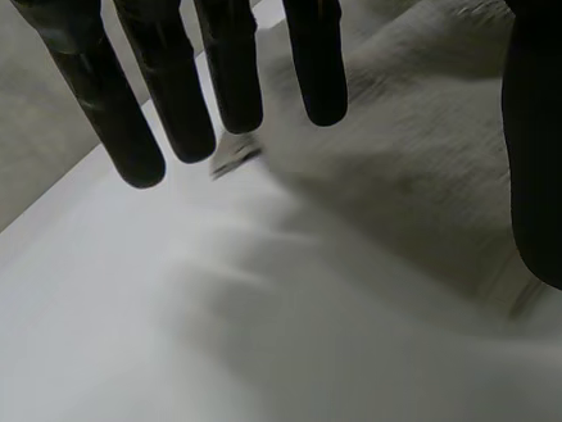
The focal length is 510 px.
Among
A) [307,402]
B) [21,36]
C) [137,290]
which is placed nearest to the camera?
[307,402]

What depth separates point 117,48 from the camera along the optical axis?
0.616m

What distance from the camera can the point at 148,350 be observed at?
0.188m

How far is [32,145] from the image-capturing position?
57.3 centimetres

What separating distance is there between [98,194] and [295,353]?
12.14 inches

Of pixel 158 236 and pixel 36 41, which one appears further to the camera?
pixel 36 41

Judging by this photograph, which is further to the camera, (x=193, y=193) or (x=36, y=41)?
(x=36, y=41)

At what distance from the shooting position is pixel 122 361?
0.193m

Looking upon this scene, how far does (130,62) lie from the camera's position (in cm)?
62.4

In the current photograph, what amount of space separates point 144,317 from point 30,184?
0.430 metres

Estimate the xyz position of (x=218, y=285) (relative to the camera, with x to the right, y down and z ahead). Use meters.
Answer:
(-0.024, 0.029, 0.195)

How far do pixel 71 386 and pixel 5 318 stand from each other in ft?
0.454

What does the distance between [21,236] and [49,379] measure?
0.950 ft

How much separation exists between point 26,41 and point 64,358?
18.01 inches

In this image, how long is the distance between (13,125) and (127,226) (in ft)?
1.105

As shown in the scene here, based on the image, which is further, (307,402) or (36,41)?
(36,41)

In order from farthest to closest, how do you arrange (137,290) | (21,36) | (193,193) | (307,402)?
(21,36)
(193,193)
(137,290)
(307,402)

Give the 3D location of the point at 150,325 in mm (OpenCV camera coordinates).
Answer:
(-51, 45, 200)

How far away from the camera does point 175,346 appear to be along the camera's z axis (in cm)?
18.0

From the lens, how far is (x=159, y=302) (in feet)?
0.692

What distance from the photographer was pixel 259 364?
150 millimetres

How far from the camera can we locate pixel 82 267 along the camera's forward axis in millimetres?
297

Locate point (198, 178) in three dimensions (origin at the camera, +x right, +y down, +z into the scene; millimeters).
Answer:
(-47, -18, 293)
